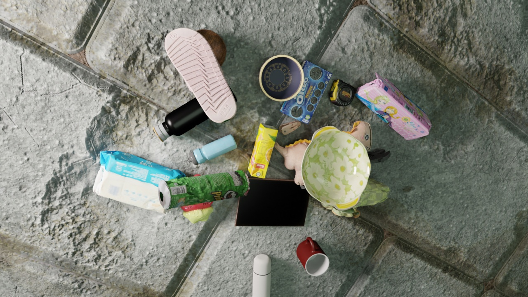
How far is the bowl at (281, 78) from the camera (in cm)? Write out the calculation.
Edge pixels: (281, 54), (281, 101)
True size across the view ≈ 11.9 cm
Size in pixels = 101 - 54 = 47 px
Focal length ≈ 380 px
Distance from the camera = focal length · true size / size in pixels = 380 · 11.9 / 47 = 96.2 cm
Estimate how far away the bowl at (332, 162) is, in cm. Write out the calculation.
Edge pixels: (335, 127), (335, 208)
True size across the view ≈ 21.0 cm
Size in pixels = 208 - 127 = 81 px
Distance from the camera = focal length · true size / size in pixels = 380 · 21.0 / 81 = 98.5 cm
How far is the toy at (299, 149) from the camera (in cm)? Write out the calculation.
Edge pixels: (284, 165), (370, 142)
True size across the view ≈ 24.3 cm
Size in pixels = √((370 - 284)² + (165 - 142)²) = 89 px
Distance from the camera = focal length · true size / size in pixels = 380 · 24.3 / 89 = 103.8 cm
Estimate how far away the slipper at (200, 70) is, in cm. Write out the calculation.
Edge pixels: (174, 29), (231, 117)
True size across the view ≈ 24.6 cm
Size in pixels = √((231 - 174)² + (117 - 29)²) = 105 px
Distance from the camera = focal length · true size / size in pixels = 380 · 24.6 / 105 = 89.0 cm
